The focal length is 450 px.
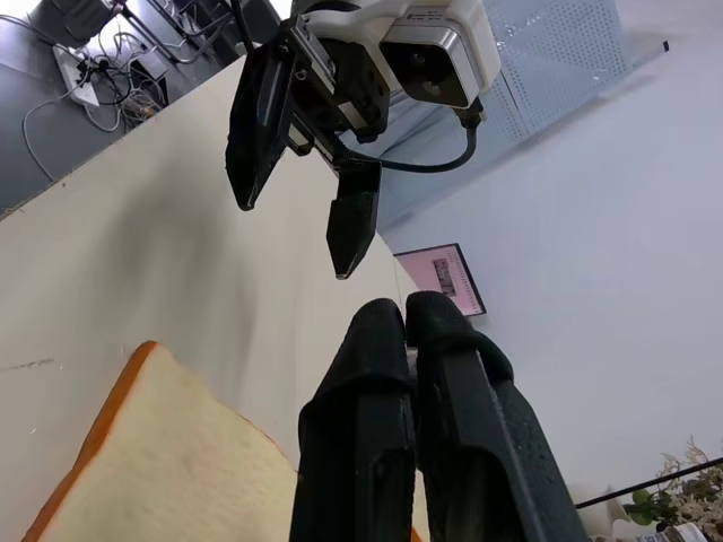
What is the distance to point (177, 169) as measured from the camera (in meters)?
0.289

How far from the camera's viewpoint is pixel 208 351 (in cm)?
23.1

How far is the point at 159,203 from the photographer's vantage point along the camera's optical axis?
25.5cm

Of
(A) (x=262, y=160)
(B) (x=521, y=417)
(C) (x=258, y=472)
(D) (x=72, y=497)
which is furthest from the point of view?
(C) (x=258, y=472)

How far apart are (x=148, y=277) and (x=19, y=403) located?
0.087 metres

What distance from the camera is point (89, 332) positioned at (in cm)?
17.6

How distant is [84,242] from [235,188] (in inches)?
3.06

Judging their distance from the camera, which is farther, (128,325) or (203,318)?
(203,318)

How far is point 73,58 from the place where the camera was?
4.421 feet

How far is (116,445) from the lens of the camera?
0.502ft

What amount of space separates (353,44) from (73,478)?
0.204m

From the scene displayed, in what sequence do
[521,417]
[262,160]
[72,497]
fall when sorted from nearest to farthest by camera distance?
[521,417], [72,497], [262,160]

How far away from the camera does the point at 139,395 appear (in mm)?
170

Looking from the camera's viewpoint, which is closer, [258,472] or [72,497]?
[72,497]

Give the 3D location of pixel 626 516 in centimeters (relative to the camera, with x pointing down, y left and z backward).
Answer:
(28.0, -31.1, -50.7)

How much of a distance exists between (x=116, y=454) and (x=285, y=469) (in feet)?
0.304

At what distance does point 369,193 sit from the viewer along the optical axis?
24.4 centimetres

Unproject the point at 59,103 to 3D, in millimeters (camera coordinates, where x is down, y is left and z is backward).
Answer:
(-480, 838, -1247)

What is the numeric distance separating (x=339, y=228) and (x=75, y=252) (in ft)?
0.408

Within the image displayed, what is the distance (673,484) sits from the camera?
53.0 centimetres

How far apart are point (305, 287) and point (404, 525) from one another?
12.40 inches

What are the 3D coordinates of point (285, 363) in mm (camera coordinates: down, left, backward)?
(59, 46, -290)

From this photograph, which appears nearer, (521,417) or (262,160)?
(521,417)
